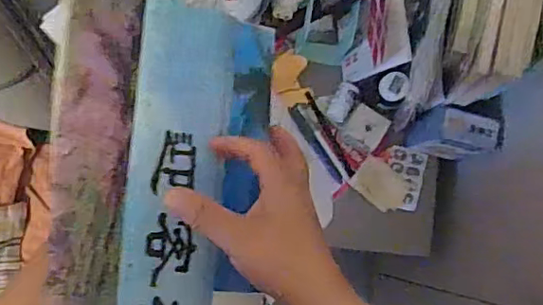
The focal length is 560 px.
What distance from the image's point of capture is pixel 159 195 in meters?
0.390

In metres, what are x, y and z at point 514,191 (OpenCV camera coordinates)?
(0.312, 0.052, 0.753)

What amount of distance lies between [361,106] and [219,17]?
43.6cm

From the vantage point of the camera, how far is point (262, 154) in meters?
0.384

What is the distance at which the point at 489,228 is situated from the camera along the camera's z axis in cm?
78.9

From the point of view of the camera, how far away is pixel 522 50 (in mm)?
653

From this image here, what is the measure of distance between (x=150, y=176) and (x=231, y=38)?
131mm

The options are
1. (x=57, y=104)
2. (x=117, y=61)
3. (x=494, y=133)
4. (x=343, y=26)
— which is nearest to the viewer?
(x=57, y=104)

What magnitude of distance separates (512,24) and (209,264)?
0.459m

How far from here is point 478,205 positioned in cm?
81.2

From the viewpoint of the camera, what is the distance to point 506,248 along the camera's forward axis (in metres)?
0.761

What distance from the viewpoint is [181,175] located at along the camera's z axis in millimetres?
401

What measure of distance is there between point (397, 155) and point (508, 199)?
0.590ft

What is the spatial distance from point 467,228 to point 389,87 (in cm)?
23.4

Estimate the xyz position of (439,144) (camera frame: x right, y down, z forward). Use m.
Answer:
(0.246, -0.011, 0.857)

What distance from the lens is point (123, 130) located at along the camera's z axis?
0.385 meters

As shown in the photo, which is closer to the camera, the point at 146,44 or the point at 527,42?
the point at 146,44

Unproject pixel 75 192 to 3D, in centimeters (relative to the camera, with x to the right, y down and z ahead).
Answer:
(-12.6, 2.6, 34.6)

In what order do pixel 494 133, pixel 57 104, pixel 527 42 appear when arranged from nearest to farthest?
pixel 57 104
pixel 527 42
pixel 494 133

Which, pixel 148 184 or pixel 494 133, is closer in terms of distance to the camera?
pixel 148 184

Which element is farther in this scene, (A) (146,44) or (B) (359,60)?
(B) (359,60)

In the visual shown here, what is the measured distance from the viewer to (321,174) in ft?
2.836

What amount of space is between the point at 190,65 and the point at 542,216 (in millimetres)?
503
